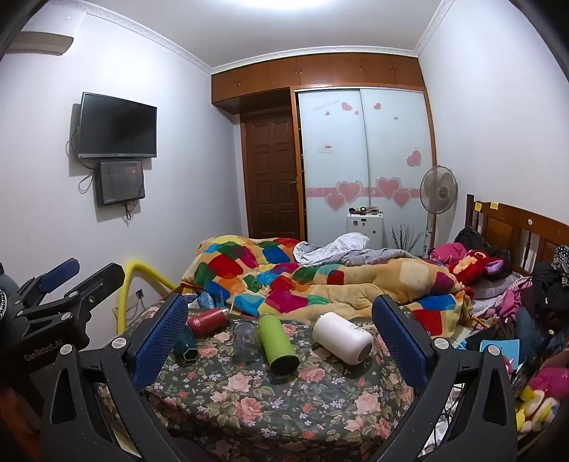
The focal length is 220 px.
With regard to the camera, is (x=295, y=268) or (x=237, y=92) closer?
(x=295, y=268)

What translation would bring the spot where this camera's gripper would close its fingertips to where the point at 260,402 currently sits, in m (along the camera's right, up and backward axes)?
(-0.034, -0.300, -0.218)

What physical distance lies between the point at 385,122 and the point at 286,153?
1.411 metres

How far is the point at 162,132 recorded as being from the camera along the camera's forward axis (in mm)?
1598

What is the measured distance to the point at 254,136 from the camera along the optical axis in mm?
2953

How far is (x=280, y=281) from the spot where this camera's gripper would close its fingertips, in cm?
85.5

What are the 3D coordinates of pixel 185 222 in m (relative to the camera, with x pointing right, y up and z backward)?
(-0.900, 0.123, -2.024)

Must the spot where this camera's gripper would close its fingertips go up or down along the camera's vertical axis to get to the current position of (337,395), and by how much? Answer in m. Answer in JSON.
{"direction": "down", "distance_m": 0.286}

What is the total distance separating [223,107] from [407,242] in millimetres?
2830

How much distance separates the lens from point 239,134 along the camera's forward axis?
2983mm

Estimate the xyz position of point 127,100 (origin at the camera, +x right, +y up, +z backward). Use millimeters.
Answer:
(-1072, 965, -1079)

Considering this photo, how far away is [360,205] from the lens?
2.224 metres

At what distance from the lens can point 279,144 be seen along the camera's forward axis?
113.53 inches

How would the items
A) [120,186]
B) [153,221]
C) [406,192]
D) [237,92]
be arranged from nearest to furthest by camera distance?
[120,186] → [153,221] → [406,192] → [237,92]

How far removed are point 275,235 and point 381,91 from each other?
2.393 m

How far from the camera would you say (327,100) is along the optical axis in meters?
2.033

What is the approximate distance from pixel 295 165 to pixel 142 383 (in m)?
3.024

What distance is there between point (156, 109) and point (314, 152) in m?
1.635

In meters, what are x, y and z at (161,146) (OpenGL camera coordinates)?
(-1.012, 0.774, -1.629)

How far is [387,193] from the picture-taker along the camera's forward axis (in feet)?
6.896

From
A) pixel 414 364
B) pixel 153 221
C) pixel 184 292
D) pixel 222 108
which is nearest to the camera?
pixel 414 364

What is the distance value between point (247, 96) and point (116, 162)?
178.9 centimetres

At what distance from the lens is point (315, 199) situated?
2357mm

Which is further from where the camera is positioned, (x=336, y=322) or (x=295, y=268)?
(x=295, y=268)

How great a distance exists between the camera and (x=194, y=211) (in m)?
2.170

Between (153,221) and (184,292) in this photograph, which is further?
(153,221)

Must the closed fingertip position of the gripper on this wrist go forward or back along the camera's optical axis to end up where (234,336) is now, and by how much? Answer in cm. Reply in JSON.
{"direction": "forward", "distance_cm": 33.8}
